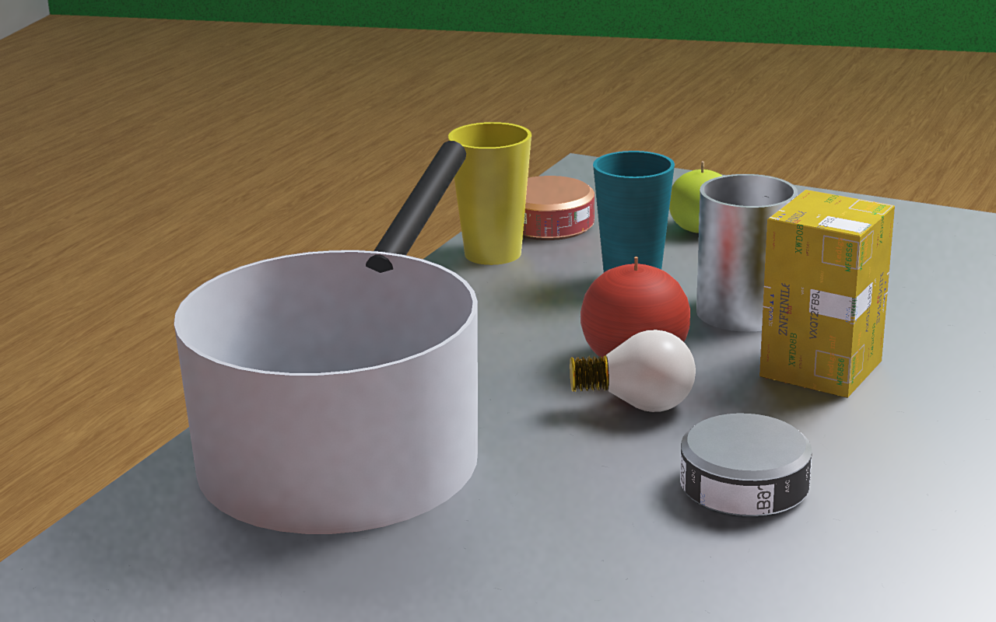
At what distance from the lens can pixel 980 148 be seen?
374.8cm

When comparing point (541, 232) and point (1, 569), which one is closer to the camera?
point (1, 569)

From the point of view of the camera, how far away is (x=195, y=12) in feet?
16.393

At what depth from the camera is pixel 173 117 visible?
161.68 inches

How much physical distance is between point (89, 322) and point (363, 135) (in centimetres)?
114.1

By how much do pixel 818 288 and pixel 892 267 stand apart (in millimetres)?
265

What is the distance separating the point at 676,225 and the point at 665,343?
0.375 metres

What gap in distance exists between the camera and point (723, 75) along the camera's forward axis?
4330 mm

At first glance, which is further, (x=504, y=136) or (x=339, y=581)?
(x=504, y=136)

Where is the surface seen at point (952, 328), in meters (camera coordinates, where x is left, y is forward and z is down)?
(-0.363, 1.288, 0.014)

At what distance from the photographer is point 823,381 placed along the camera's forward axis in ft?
3.902

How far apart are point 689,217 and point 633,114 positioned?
2.616 meters

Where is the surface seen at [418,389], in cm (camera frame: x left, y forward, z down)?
(5.0, 101.2, 4.9)

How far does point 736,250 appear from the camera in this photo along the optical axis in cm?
126.5

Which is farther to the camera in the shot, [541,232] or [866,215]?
[541,232]

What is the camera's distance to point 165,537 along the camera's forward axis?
1032 millimetres

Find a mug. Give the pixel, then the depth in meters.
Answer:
[735,247], 1.264 meters

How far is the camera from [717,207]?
126.0 cm
